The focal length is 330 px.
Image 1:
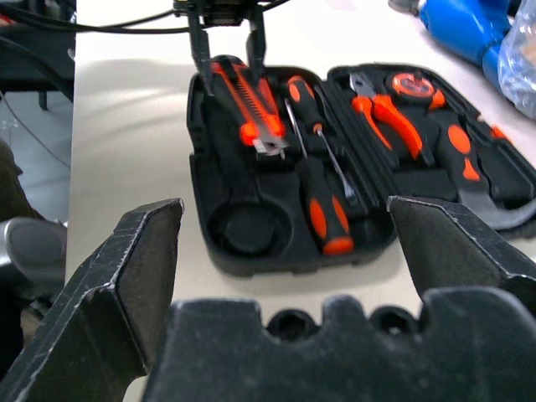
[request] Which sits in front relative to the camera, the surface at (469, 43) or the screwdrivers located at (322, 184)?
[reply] The screwdrivers located at (322, 184)
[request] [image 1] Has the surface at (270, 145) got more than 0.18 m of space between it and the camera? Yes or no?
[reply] Yes
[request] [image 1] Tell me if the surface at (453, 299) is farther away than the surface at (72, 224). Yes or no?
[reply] No
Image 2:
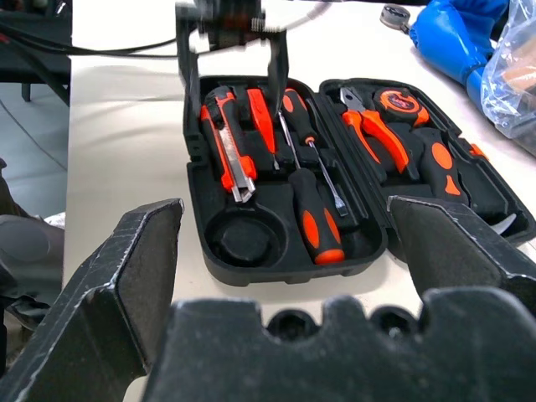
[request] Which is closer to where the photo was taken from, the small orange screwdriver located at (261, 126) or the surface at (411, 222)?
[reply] The surface at (411, 222)
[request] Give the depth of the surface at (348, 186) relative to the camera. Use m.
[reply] 0.265 m
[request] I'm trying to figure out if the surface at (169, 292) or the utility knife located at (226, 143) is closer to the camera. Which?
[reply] The surface at (169, 292)
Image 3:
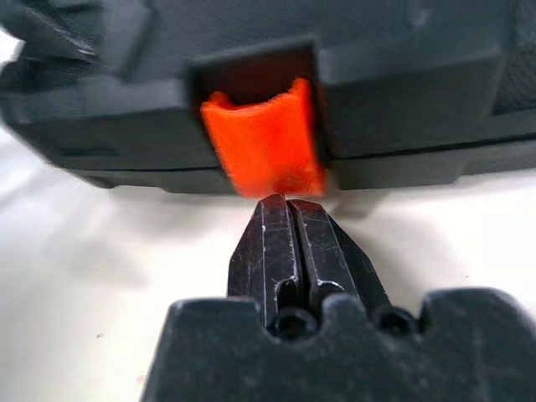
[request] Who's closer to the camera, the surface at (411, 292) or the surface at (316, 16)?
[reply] The surface at (316, 16)
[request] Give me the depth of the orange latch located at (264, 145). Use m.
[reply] 0.081 m
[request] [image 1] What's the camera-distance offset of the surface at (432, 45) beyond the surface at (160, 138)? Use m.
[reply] 0.190 m
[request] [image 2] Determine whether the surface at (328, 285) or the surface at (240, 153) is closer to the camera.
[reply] The surface at (328, 285)
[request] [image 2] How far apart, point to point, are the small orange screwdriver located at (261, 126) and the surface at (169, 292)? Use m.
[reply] 0.234 m
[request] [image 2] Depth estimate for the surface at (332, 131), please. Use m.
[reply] 0.303 m
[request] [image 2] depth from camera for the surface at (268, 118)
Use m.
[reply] 0.304 m
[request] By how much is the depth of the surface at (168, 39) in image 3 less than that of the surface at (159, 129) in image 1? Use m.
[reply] 0.215 m
